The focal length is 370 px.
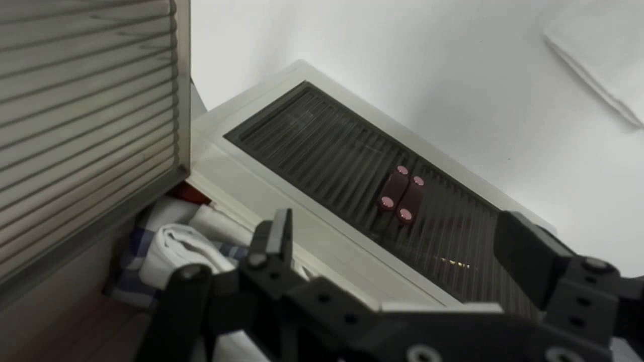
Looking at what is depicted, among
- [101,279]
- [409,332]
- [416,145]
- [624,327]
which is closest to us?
[409,332]

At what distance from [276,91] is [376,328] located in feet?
1.416

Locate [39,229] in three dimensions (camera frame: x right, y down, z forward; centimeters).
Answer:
(-17.1, 2.9, 22.3)

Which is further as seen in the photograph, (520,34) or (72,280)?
(520,34)

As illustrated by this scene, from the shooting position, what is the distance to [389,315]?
9.4 cm

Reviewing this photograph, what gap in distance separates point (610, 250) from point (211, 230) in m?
0.540

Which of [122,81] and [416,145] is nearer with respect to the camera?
[122,81]

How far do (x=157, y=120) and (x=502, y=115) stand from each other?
0.424 meters

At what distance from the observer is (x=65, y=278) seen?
1.117 ft

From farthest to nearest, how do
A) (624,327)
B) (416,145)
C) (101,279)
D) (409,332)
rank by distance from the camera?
(416,145) > (101,279) > (624,327) > (409,332)

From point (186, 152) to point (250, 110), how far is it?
128mm

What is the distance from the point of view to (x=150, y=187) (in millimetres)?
299

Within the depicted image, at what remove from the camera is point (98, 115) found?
0.235 meters

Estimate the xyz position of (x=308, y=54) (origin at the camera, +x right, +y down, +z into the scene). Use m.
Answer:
(-0.021, -0.197, 0.568)

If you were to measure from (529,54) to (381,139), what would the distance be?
8.01 inches

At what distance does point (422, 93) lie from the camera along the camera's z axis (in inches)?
20.58

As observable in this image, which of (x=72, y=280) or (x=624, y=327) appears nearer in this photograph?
(x=624, y=327)

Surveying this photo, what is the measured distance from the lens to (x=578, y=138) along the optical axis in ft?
1.529

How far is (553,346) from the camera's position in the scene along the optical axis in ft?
0.244

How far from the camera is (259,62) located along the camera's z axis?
24.14 inches

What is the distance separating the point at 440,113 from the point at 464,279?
0.244 meters

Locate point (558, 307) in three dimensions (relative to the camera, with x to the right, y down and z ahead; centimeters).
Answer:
(5.7, 3.0, 8.9)

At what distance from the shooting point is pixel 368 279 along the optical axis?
13.02 inches
